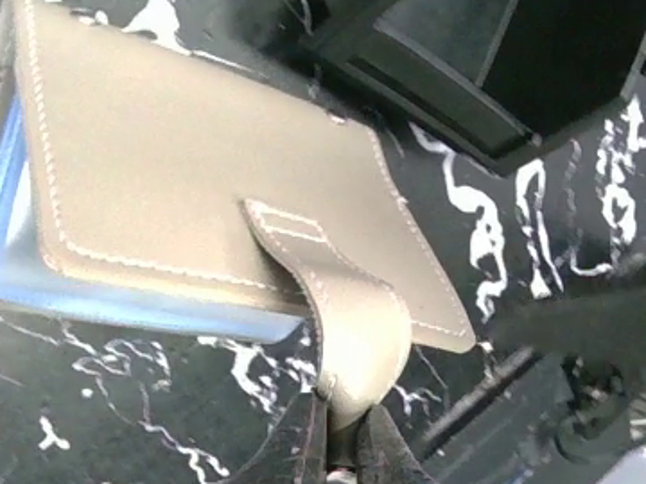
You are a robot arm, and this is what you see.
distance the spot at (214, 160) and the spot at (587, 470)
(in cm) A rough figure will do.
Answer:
43 centimetres
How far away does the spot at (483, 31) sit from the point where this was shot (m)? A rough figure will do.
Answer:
0.36 metres
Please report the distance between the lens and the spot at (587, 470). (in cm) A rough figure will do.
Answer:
51 centimetres
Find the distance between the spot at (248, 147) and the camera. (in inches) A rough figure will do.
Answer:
7 inches
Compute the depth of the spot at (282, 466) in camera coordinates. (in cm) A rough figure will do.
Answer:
10 centimetres
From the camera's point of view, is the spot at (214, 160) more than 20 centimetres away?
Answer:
no
